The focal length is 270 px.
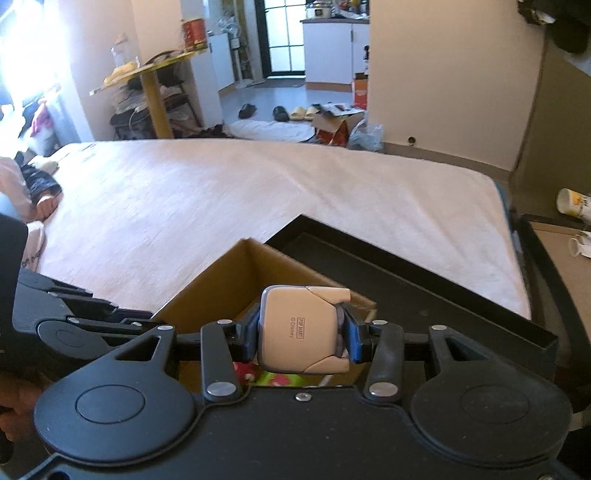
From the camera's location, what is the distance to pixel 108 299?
1.109 ft

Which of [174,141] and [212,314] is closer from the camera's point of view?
[212,314]

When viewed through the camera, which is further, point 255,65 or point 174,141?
point 255,65

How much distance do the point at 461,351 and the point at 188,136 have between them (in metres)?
1.917

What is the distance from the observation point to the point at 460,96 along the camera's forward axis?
1.102 m

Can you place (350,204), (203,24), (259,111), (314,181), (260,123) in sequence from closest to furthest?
1. (350,204)
2. (314,181)
3. (203,24)
4. (260,123)
5. (259,111)

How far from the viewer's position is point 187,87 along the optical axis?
149.6cm

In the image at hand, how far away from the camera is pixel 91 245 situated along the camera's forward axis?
434 millimetres

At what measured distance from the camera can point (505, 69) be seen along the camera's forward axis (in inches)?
34.65

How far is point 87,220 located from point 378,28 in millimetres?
1421

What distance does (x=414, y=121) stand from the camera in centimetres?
130.2

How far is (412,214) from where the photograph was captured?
1.419 ft

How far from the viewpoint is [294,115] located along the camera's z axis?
74.11 inches

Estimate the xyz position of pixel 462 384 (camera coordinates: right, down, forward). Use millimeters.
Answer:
(38, 35, 52)

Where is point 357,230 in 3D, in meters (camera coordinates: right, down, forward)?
(0.082, -0.019, 0.423)

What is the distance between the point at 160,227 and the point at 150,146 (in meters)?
0.465

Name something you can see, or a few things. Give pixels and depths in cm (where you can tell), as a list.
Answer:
- dark side table (554, 259)
- beige toy box (301, 331): 11.3 cm

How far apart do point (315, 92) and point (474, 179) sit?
2337 mm
